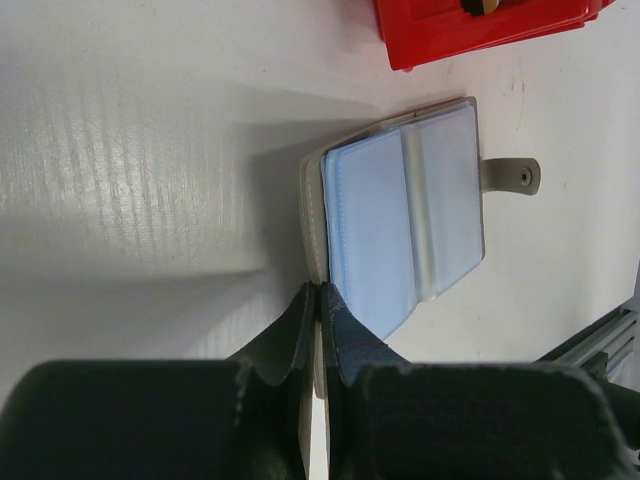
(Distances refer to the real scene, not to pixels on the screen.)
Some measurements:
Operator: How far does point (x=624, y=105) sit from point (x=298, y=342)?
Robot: 52.7 centimeters
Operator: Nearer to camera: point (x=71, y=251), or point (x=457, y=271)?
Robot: point (x=71, y=251)
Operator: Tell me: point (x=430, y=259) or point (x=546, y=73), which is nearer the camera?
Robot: point (x=430, y=259)
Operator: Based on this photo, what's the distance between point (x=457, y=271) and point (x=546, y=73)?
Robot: 19.0 centimeters
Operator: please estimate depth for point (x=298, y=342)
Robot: 8.9 centimeters
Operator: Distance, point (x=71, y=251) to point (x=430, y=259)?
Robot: 15.5 centimeters
